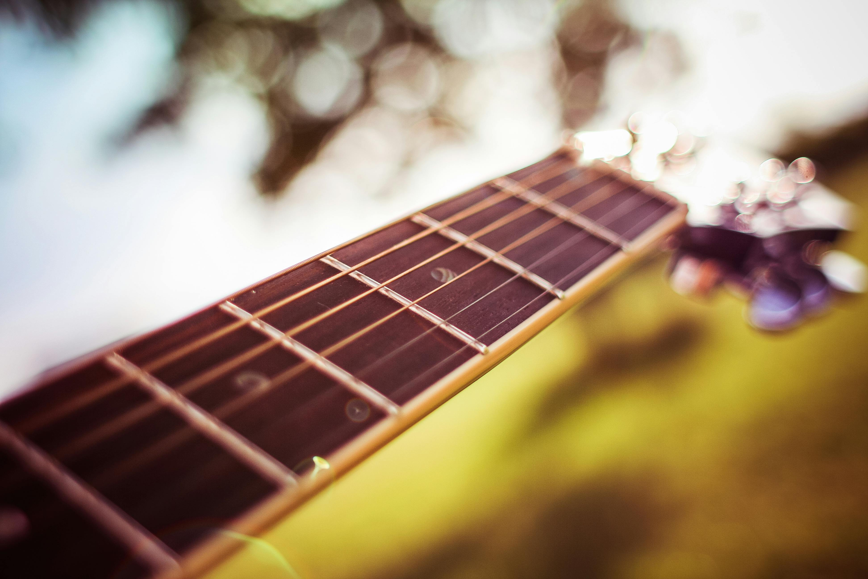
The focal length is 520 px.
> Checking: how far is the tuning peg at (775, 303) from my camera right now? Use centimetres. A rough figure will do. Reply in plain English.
From the lens, the tuning peg at (775, 303) is about 18 centimetres away.
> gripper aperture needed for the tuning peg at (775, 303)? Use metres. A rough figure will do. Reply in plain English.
The width of the tuning peg at (775, 303) is 0.02 metres.
